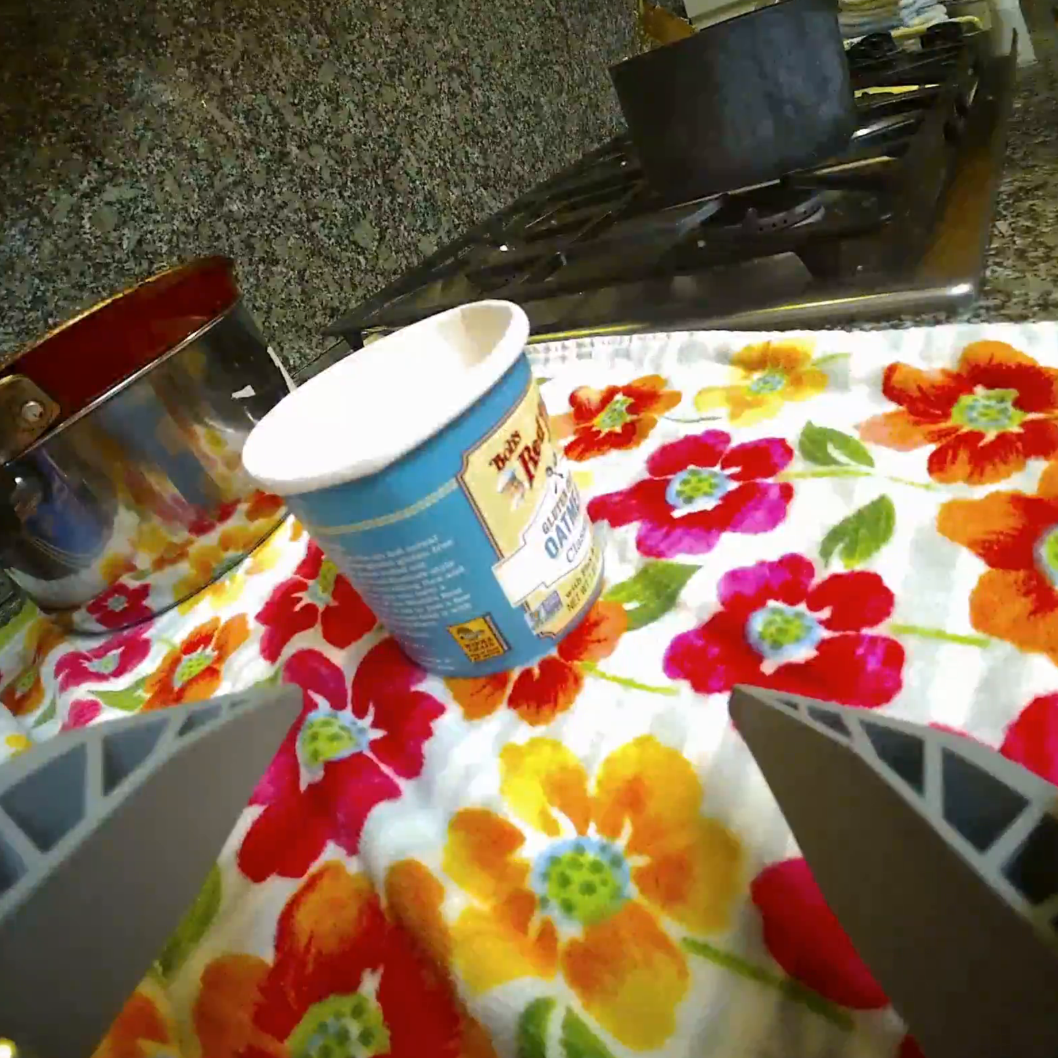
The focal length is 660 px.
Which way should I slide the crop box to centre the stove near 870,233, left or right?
Right.
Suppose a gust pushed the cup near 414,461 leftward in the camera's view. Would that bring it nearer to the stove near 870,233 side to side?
No.
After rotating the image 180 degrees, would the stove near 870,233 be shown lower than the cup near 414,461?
Yes.
